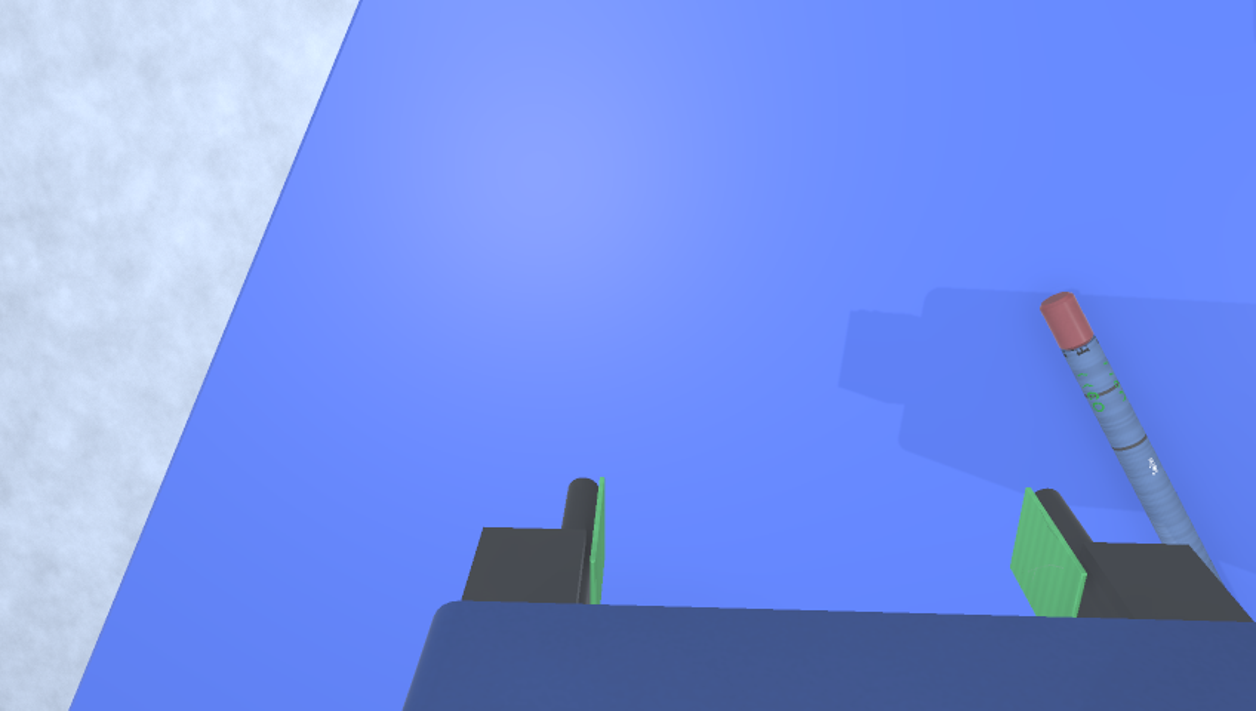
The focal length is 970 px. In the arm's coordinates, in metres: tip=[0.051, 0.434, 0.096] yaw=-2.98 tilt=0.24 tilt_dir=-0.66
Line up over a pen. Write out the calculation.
Pen: pixel (1120, 424)
Spot straight below the gripper: (817, 352)
Offset right in the picture ≈ 0.082 m
Offset up in the picture ≈ -0.013 m
Picture right, in the arm's axes = (cos(yaw), sin(yaw)) = (cos(-2.98), sin(-2.98)) = (-0.987, -0.161)
Picture up, in the arm's axes = (-sin(yaw), cos(yaw)) = (0.161, -0.987)
Move = offset right * picture right + offset up * picture up = 0.082 * (-0.987, -0.161) + (-0.013) * (0.161, -0.987) = (-0.083, 0.000) m
Goal = tip + move = (0.051, 0.434) + (-0.083, 0.000) = (-0.032, 0.434) m
Length of the move = sqrt((-0.083)^2 + 0.000^2) = 0.083 m
Lined up before the move (within 0.02 m)? 0.083 >= 0.02, so no
